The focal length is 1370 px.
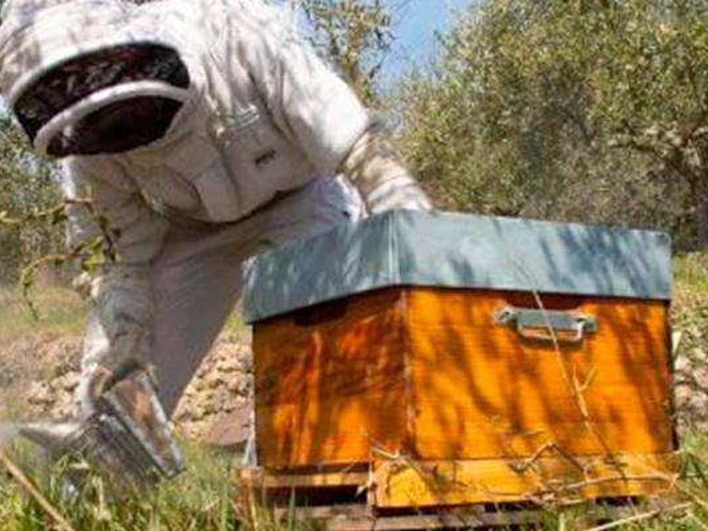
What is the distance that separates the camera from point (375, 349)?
8.03 feet

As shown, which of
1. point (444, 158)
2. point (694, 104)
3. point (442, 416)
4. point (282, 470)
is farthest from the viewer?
point (444, 158)

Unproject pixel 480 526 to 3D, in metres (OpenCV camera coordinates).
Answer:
(0.23, 0.47, 2.47)

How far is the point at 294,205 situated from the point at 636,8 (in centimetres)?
956

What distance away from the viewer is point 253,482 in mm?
2767

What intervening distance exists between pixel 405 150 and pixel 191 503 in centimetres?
1642

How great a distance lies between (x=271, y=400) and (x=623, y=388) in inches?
29.6

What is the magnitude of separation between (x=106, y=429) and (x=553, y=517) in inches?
54.9

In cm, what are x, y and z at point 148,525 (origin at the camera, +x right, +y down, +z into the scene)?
(-38, 48, 251)

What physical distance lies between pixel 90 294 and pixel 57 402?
9.67 meters

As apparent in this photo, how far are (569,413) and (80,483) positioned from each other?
1079 mm

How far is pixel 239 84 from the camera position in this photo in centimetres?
340

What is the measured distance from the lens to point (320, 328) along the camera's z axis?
8.79 feet

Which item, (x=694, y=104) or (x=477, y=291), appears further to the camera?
(x=694, y=104)

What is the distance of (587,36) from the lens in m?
13.6

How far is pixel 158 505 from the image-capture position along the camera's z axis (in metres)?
2.67

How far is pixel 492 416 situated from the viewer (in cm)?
239

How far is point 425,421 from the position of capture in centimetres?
232

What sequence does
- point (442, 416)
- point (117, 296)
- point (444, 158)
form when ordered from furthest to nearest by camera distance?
point (444, 158) → point (117, 296) → point (442, 416)

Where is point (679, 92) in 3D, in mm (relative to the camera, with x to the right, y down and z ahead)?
(3036, -1617, 12749)

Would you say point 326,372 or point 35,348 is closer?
point 326,372

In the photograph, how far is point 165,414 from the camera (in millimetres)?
3819
